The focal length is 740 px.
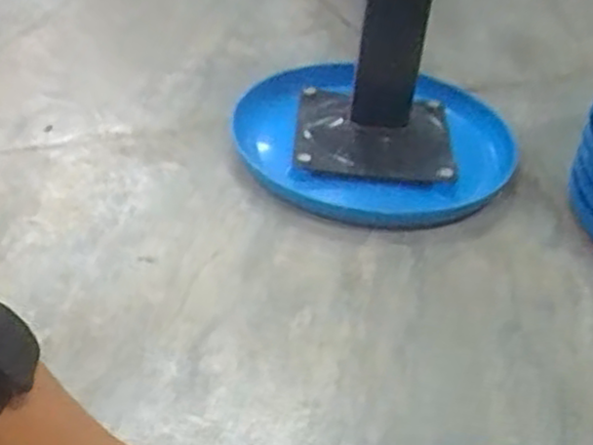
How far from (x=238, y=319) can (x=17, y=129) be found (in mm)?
354

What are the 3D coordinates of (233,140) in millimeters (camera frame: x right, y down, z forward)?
(-64, -83, 747)

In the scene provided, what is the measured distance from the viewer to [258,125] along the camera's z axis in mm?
775

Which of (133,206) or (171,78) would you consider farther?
(171,78)

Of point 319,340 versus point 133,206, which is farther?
point 133,206

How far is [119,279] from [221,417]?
16.3cm

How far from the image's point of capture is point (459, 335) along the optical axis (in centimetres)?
57.2

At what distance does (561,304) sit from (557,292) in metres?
0.018

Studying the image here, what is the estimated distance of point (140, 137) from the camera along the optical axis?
785mm

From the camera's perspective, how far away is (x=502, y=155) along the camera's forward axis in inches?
29.88

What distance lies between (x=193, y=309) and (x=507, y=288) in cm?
26.7

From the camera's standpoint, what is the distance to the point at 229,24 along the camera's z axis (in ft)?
3.459

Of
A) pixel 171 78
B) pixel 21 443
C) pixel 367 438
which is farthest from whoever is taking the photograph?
pixel 171 78

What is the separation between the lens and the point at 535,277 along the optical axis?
0.650 meters

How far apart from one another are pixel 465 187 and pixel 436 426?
28.0cm

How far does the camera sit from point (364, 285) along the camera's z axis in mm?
614

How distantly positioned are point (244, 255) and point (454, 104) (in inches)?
12.96

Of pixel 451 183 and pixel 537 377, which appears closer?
pixel 537 377

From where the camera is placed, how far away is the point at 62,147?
2.458 feet

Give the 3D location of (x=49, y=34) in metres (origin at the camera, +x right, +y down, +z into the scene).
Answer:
(-0.324, -0.246, 0.970)

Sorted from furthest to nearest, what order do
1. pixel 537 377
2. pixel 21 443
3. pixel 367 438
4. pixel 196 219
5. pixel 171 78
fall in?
pixel 171 78 > pixel 196 219 > pixel 537 377 > pixel 367 438 > pixel 21 443

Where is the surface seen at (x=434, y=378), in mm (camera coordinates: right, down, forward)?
(100, 112, 535)

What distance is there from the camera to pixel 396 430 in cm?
50.1
